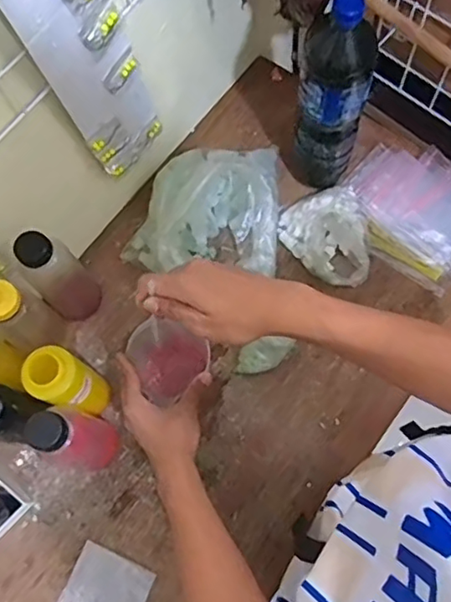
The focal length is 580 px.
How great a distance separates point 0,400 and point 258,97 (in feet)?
1.929

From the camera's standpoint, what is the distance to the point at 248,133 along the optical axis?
0.900 m

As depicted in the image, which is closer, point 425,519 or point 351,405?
point 425,519

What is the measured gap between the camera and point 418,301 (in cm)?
79.9

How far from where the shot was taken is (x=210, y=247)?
2.743 feet

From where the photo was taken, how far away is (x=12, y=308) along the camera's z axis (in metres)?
0.636

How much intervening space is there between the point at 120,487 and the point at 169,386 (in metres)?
0.148

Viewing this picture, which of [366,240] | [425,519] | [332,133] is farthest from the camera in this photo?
[366,240]

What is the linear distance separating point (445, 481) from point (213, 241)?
1.675ft

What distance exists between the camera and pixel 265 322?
0.510 m

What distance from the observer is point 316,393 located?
770 millimetres

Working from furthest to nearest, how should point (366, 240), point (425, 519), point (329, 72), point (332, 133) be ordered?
point (366, 240) → point (332, 133) → point (329, 72) → point (425, 519)

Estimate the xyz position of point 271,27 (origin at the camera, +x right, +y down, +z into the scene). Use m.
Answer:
(0.074, -0.439, 0.940)

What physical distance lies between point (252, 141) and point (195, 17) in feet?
0.672

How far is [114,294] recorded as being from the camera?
0.835 meters

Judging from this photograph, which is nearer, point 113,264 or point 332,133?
point 332,133

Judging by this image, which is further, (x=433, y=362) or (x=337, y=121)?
(x=337, y=121)

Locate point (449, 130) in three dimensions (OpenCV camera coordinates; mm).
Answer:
(348, -265, 892)

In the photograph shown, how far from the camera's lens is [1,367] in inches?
27.30

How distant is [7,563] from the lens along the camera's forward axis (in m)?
0.726

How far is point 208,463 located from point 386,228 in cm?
41.2

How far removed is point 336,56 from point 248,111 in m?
0.282

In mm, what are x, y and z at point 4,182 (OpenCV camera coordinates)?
(-241, -128, 643)
